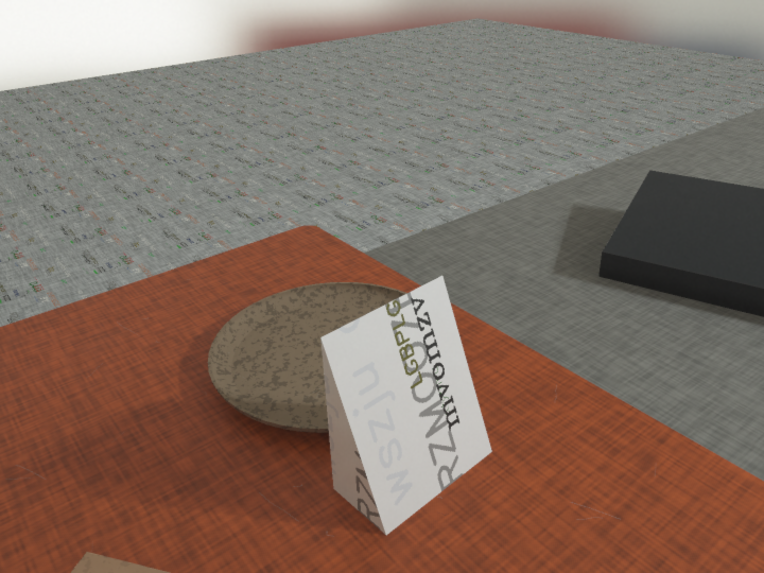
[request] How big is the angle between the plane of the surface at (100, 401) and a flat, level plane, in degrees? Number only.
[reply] 0
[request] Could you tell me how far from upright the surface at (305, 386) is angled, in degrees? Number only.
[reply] 90
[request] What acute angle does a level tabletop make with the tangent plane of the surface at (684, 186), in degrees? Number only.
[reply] 8
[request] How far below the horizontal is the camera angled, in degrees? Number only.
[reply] 30
